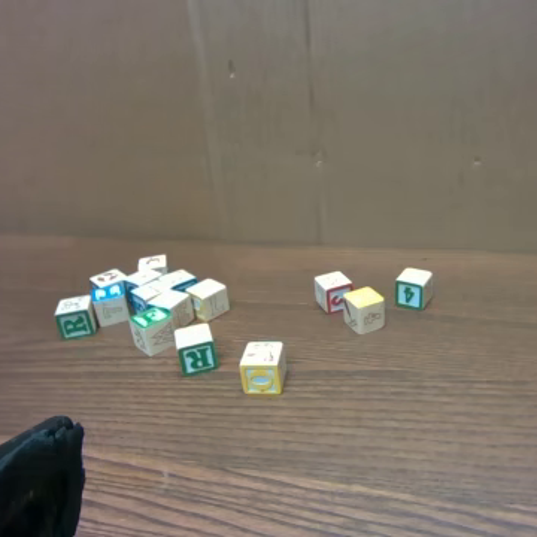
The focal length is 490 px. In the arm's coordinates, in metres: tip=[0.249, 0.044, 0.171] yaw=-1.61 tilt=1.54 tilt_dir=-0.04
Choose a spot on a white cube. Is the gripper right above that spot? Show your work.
White cube: at (331, 284)
Going straight down, the gripper lands: below the image
Gap right in the image ~ -0.015 m
Gap up in the image ~ 0.355 m
Image right, in the arm's axes = (cos(yaw), sin(yaw)) = (cos(-1.61), sin(-1.61)) = (-0.039, -0.999)
Image up, in the arm's axes = (-sin(yaw), cos(yaw)) = (0.999, -0.039)
Move = gap right * image right + gap up * image up = -0.015 * (-0.039, -0.999) + 0.355 * (0.999, -0.039) = (0.355, 0.001) m
Target = tip + move = (0.249, 0.044) + (0.355, 0.001) = (0.604, 0.045) m
Length of the move = sqrt(0.355**2 + 0.001**2) = 0.355 m
Lined up (within 0.02 m)? 0.355 >= 0.02, so no
